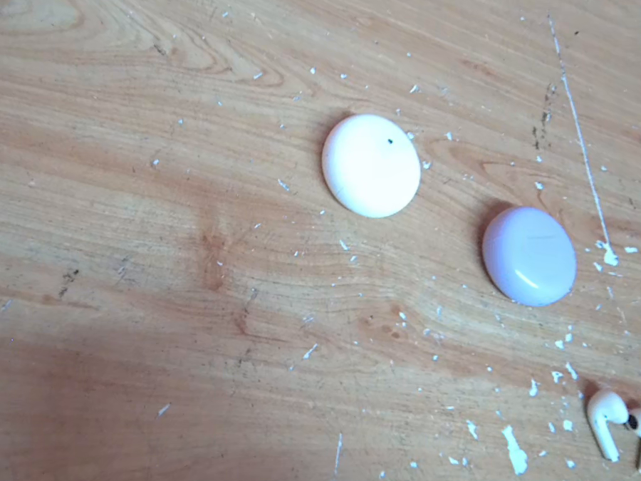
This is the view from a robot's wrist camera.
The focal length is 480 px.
Operator: If I'm looking through this camera, how far away is the point at (x=20, y=138)? Answer in inches.
Robot: Roughly 7.3 in
Operator: In terms of distance to the camera, which is greater: the point at (x=386, y=177) or the point at (x=40, y=90)?
Robot: The point at (x=386, y=177)
Operator: Tell me if the point at (x=439, y=290) is beyond 5.6 in from the camera.
Robot: Yep
Operator: I'd like the distance from the camera to the point at (x=28, y=143). Answer in inches.
Robot: Roughly 7.4 in
Operator: What's the range from the camera to the point at (x=563, y=452)? Answer in inches.
Robot: Roughly 9.8 in
Operator: Estimate the distance between the camera and the point at (x=292, y=249). Answer in inches.
Robot: Roughly 8.8 in
Operator: Please give distance of the point at (x=563, y=452) from the point at (x=439, y=290). Answer in inches.
Robot: Roughly 3.7 in
